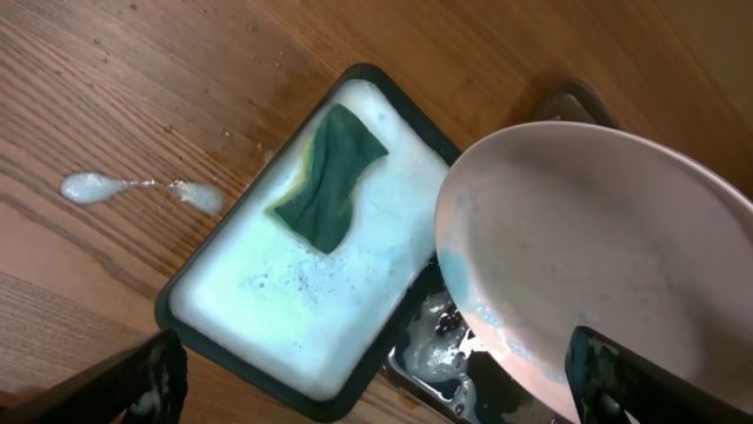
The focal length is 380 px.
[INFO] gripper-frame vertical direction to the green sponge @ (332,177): Down.
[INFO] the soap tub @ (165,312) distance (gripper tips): 272 millimetres.
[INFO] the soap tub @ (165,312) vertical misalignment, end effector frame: 133 millimetres down.
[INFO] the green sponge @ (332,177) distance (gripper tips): 258 millimetres.
